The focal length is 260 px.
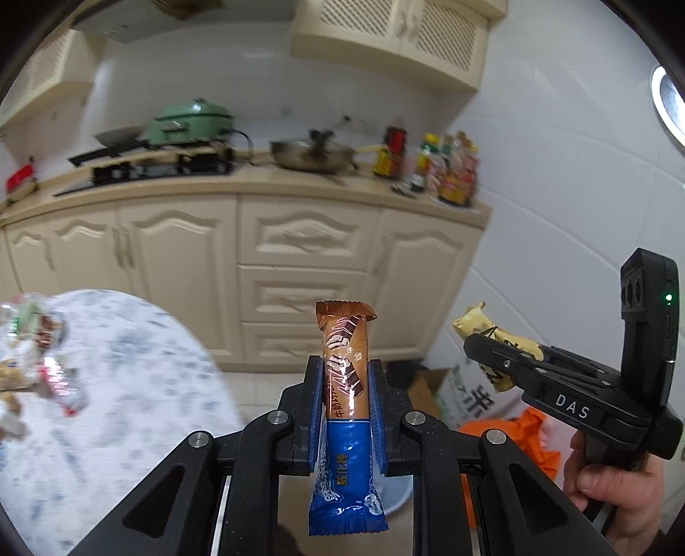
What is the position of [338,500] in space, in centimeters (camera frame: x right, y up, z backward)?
(-0.3, -7.3, -7.8)

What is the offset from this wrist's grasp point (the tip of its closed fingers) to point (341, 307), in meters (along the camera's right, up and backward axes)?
(-0.003, 0.029, -0.010)

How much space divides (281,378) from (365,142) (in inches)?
45.25

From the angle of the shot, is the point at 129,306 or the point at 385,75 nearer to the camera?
the point at 129,306

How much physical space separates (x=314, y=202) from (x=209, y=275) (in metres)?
0.39

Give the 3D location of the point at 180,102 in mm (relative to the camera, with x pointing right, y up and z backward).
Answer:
(-769, 894, -843)

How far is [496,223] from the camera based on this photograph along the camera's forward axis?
843 mm

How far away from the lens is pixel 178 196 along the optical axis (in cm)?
61.5

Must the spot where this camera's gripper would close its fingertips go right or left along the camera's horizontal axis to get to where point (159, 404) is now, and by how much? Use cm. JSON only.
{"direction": "left", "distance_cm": 17.3}

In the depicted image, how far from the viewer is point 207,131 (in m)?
0.63

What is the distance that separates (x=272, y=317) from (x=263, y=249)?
25.6 centimetres

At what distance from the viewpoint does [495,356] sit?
14.5cm

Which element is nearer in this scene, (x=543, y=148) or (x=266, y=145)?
(x=543, y=148)

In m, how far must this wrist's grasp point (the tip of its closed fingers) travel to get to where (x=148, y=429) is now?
0.19

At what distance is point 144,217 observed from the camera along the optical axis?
0.61 metres

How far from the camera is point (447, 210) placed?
0.81m

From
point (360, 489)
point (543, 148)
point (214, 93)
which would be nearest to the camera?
point (360, 489)

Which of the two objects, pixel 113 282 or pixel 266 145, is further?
pixel 266 145

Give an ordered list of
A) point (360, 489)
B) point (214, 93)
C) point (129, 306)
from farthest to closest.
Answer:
1. point (214, 93)
2. point (129, 306)
3. point (360, 489)

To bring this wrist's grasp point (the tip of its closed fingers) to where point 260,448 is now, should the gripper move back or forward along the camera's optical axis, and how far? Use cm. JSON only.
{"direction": "back", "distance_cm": 6.7}

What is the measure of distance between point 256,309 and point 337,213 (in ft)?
1.35

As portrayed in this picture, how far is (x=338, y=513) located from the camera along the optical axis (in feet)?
0.24

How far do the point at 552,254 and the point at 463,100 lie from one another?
821mm

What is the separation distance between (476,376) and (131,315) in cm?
90.1

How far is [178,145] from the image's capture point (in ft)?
2.06

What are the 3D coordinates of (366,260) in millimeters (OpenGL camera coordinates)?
(63, 115, -865)

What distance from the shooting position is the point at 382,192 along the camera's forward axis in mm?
762
